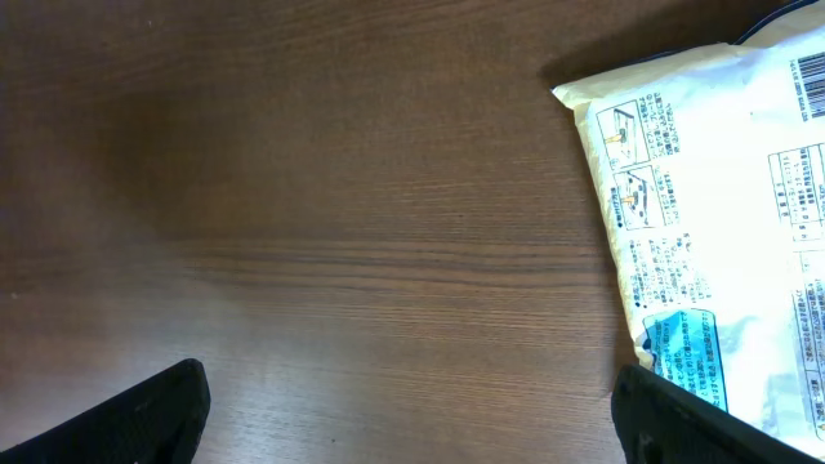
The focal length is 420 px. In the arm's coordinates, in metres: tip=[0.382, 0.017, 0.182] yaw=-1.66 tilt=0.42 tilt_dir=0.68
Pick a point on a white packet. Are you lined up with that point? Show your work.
White packet: at (700, 120)
Spot straight below the gripper: (497, 248)
Offset right in the picture ≈ 0.099 m
Offset up in the picture ≈ 0.074 m
Picture right, in the arm's axes = (cos(yaw), sin(yaw)) = (cos(-1.66), sin(-1.66)) = (-0.089, -0.996)
Picture up, in the arm's axes = (-sin(yaw), cos(yaw)) = (0.996, -0.089)
Move = offset right × picture right + offset up × picture up = 0.099 × (-0.089, -0.996) + 0.074 × (0.996, -0.089) = (0.065, -0.105) m
New position = tip + move = (0.382, 0.017) + (0.065, -0.105) = (0.447, -0.088) m
Length of the move = √(0.065² + (-0.105)²) = 0.123 m
Lined up (within 0.02 m)? 0.123 ≥ 0.02, so no
